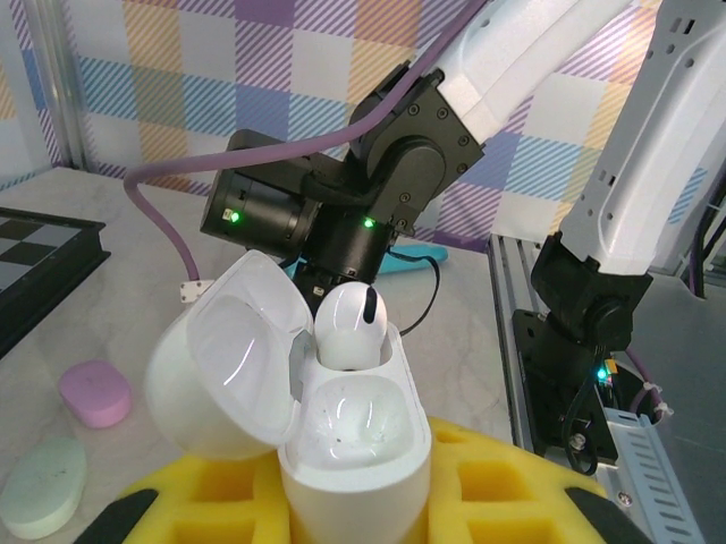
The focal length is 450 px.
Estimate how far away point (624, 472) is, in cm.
37.2
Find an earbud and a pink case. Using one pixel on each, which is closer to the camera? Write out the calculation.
Earbud: at (352, 320), depth ≈ 8.4 cm
Pink case: at (94, 390), depth ≈ 34.0 cm
Depths: 8.4 < 34.0
Answer: earbud
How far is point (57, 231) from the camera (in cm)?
48.9
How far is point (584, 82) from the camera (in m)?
0.597
